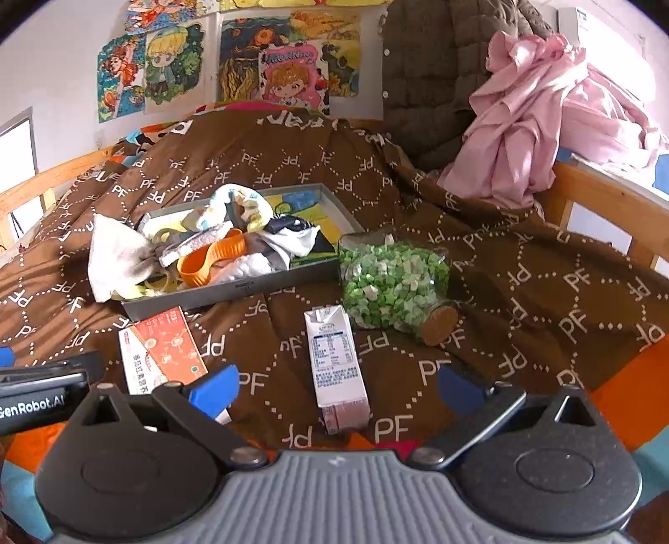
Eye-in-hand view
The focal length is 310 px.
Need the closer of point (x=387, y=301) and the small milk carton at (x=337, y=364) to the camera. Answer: small milk carton at (x=337, y=364)
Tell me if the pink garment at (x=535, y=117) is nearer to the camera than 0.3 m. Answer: No.
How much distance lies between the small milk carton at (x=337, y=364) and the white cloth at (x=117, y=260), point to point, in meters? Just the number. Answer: 0.326
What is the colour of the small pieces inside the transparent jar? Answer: The pieces inside the jar are green and white.
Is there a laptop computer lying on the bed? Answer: No, there is not.
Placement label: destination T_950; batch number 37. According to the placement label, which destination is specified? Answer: The specified destination is T_950.
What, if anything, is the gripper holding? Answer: Nothing.
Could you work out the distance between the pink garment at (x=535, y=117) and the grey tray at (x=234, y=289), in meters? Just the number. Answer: 0.532
